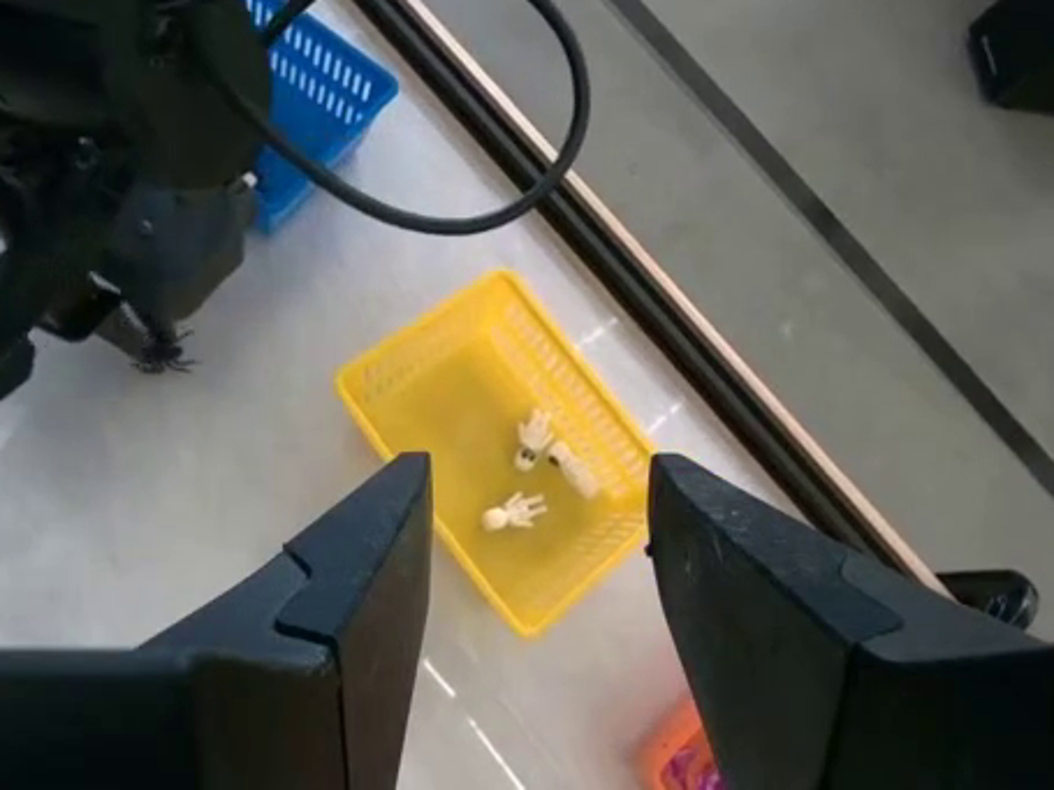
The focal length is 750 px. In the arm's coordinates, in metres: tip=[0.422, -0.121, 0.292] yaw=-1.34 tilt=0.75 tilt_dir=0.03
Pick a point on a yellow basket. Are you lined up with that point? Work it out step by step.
Yellow basket: at (489, 397)
Spot straight below the gripper: (398, 617)
Gap right in the image ≈ 0.045 m
Gap up in the image ≈ 0.119 m
Image right, in the arm's axes = (cos(yaw), sin(yaw)) = (cos(-1.34), sin(-1.34)) = (0.229, -0.973)
Image up, in the arm's axes = (-sin(yaw), cos(yaw)) = (0.973, 0.229)
Move = gap right × image right + gap up × image up = 0.045 × (0.229, -0.973) + 0.119 × (0.973, 0.229) = (0.126, -0.017) m
New position = tip + move = (0.422, -0.121) + (0.126, -0.017) = (0.548, -0.138) m
Distance to move = √(0.126² + (-0.017)²) = 0.127 m
Lined up (within 0.02 m)? 0.127 ≥ 0.02, so no
